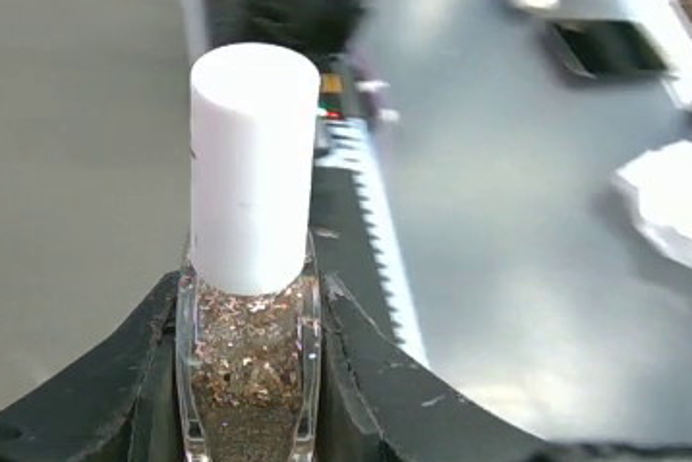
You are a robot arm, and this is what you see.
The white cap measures 0.015 meters across.
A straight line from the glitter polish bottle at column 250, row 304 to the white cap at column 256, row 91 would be 0.032 meters long.
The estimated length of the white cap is 0.034 meters.
